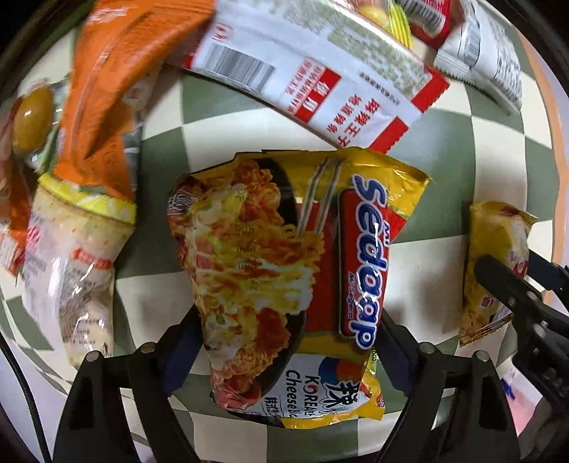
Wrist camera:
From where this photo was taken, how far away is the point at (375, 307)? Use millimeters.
Depth: 67 millimeters.

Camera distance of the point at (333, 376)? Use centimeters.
6.8 centimeters, roughly.

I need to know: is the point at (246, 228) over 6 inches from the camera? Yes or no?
no

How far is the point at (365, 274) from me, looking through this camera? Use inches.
About 2.5 inches.

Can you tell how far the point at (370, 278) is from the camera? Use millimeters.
Depth: 65 millimeters.

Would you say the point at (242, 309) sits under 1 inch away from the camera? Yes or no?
no

